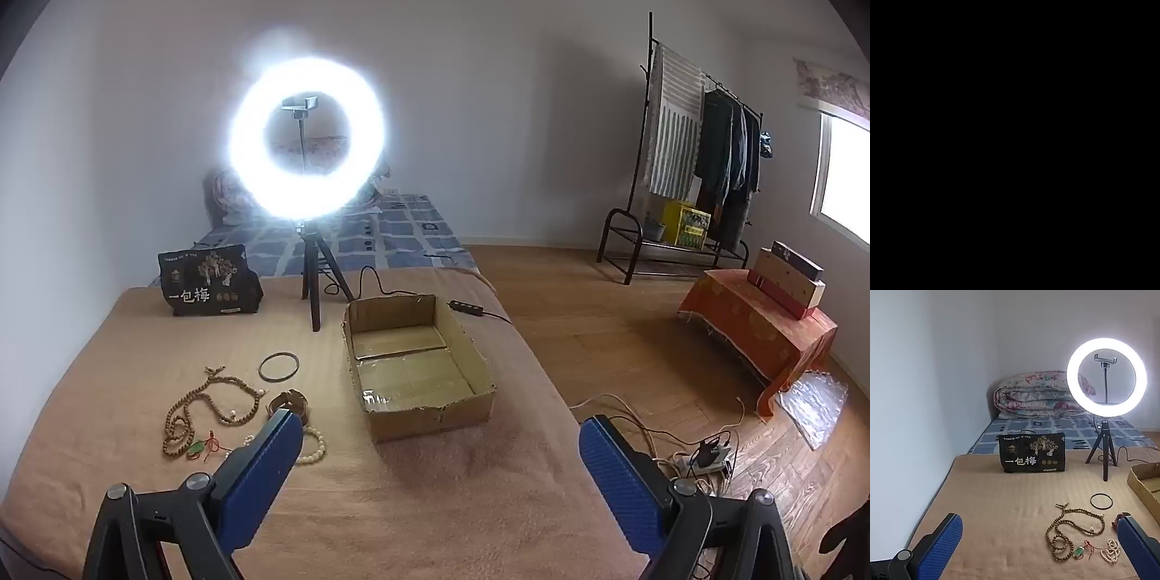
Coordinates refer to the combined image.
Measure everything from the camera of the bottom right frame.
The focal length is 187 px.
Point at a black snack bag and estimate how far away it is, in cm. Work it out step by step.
Position in the image: (1032, 453)
Edges: (999, 453), (1065, 452)
Span in pixels = sqrt((1065 - 999)**2 + (453 - 452)**2) = 66 px
Actual span ~ 23.7 cm
Distance = focal length * actual span / span in pixels = 187 * 23.7 / 66 = 67.1 cm
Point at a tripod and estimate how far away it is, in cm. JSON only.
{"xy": [1106, 393], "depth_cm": 54.8}
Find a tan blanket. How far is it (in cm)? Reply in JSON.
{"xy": [989, 514], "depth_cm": 50.9}
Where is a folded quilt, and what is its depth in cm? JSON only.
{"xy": [1037, 393], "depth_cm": 128.3}
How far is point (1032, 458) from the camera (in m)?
0.674
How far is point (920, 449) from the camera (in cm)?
52.0
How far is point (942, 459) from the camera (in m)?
0.667
